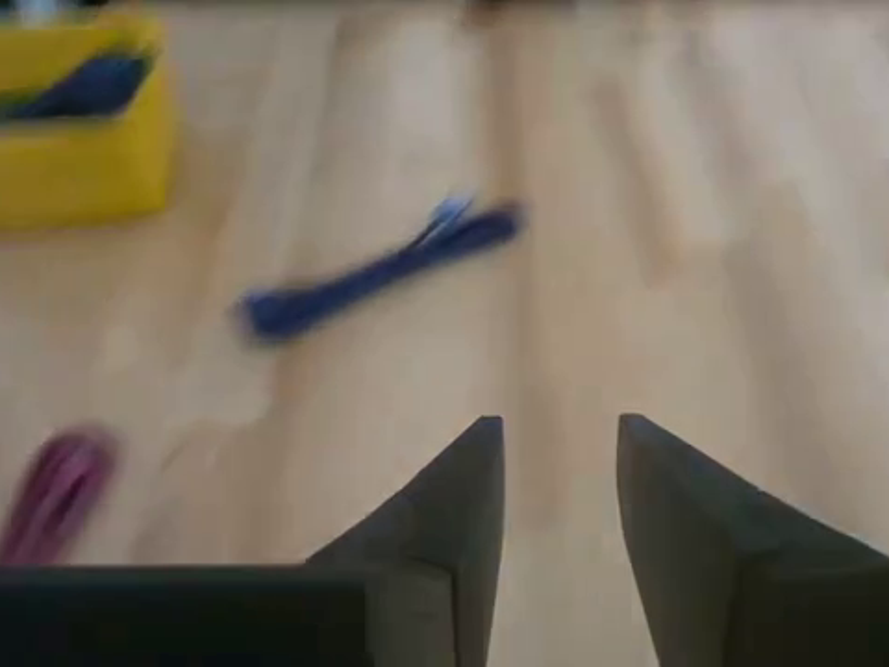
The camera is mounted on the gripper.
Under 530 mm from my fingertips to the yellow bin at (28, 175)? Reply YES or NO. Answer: YES
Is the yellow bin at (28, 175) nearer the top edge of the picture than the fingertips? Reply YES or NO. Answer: YES
